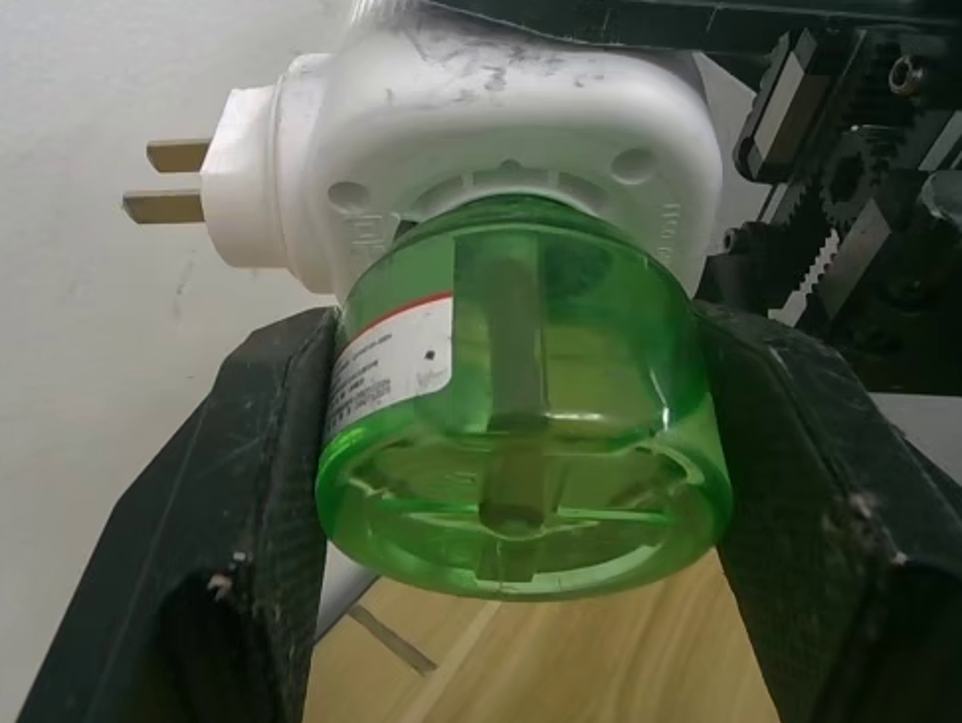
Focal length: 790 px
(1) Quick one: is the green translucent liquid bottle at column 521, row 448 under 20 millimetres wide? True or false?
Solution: false
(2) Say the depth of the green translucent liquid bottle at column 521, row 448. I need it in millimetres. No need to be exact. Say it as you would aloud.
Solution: seventy-six millimetres
